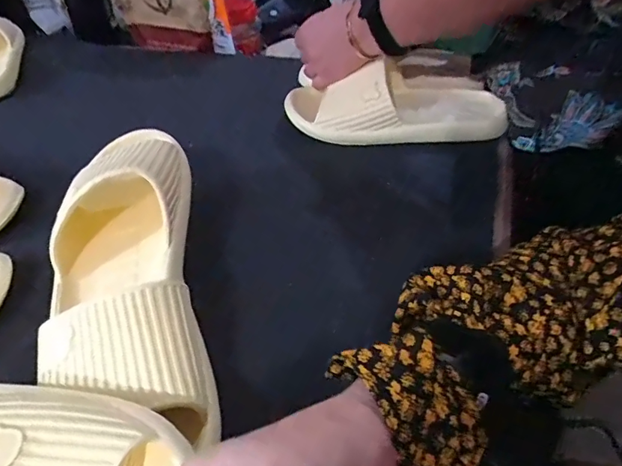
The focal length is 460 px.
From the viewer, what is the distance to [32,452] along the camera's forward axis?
8.76 inches

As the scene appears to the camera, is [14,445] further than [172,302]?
No

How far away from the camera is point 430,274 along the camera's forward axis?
1.012ft

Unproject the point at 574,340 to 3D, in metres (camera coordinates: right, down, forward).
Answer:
(0.154, 0.063, 0.267)

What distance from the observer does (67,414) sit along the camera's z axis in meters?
0.239

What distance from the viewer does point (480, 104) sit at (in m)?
0.538

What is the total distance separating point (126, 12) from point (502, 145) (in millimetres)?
723

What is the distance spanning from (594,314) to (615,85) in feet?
0.805

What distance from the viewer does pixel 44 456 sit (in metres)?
0.222

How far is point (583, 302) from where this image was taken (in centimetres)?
27.6

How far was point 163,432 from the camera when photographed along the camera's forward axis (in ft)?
0.794

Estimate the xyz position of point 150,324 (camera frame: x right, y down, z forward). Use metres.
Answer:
(-0.100, 0.057, 0.294)

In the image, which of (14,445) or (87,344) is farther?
(87,344)

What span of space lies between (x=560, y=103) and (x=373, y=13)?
0.664ft

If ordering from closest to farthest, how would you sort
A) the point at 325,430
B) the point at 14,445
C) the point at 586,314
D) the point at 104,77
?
1. the point at 325,430
2. the point at 14,445
3. the point at 586,314
4. the point at 104,77

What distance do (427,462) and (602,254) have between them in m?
0.171

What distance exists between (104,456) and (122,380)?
2.32 inches

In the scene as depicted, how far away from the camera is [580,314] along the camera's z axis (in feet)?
0.898

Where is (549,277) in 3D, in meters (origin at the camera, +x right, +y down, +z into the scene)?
(0.152, 0.028, 0.290)

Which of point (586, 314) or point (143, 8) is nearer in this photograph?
point (586, 314)

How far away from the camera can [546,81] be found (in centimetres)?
43.8

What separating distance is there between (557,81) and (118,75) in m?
0.708

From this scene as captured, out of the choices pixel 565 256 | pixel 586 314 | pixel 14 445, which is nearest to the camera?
pixel 14 445
